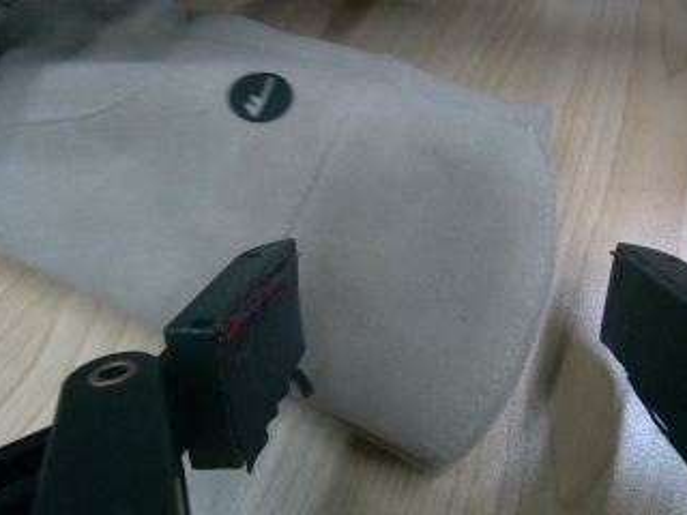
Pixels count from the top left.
Q1. Let me know the depth of the small dark round badge at (260, 93). (in centimeters)
A1. It's 10.8 centimeters away.

Q2. Give your best guess for how wide the small dark round badge at (260, 93) is. (in centimeters)
A2. I'd say 1.4 centimeters.

